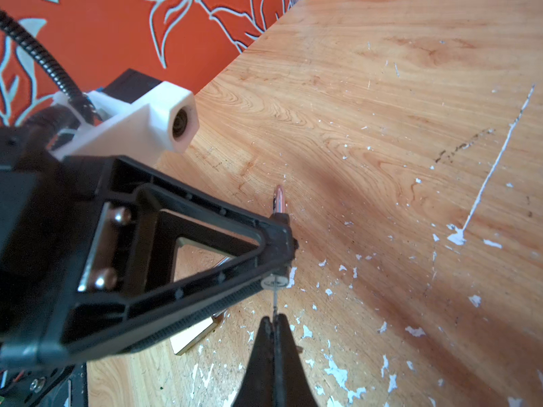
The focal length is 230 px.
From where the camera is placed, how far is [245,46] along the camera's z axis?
2.008 feet

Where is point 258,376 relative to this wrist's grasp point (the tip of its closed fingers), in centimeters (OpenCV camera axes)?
(-0.4, -0.2, -3.1)

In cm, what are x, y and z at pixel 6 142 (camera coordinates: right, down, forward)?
(-8.3, -1.8, 7.2)

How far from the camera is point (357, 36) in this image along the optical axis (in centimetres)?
38.7

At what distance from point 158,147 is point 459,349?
8.98 inches

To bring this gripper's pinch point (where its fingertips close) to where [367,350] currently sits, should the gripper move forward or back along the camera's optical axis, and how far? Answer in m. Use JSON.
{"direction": "forward", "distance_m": 0.072}

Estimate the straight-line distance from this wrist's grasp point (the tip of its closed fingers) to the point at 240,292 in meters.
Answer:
0.022

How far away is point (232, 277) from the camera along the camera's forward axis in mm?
90

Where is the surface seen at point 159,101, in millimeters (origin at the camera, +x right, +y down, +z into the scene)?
(-66, -56, 133)

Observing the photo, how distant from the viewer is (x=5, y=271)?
0.061 metres

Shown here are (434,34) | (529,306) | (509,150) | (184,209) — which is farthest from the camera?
(434,34)

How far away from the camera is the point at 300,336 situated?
0.191 metres

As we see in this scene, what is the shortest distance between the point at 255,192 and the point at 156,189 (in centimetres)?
20.9

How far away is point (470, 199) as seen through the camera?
0.189m

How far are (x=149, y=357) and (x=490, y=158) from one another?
0.368 m

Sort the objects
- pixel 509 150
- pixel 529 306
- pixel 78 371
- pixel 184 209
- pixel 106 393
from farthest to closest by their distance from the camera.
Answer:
pixel 78 371, pixel 106 393, pixel 509 150, pixel 529 306, pixel 184 209

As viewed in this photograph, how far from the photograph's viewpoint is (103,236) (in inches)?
3.09

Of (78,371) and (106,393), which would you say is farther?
(78,371)

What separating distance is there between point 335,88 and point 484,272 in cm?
27.8

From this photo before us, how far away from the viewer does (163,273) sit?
0.360ft

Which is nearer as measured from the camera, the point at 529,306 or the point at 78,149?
the point at 78,149

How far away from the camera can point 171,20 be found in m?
0.496

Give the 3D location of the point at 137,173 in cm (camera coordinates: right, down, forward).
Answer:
(-5.4, -1.1, 9.3)

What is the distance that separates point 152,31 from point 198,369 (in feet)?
1.950

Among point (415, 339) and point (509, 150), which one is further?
point (509, 150)

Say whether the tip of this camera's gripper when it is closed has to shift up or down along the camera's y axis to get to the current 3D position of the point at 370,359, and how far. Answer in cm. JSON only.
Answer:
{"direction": "down", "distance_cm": 5.6}

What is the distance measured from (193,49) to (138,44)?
0.390ft
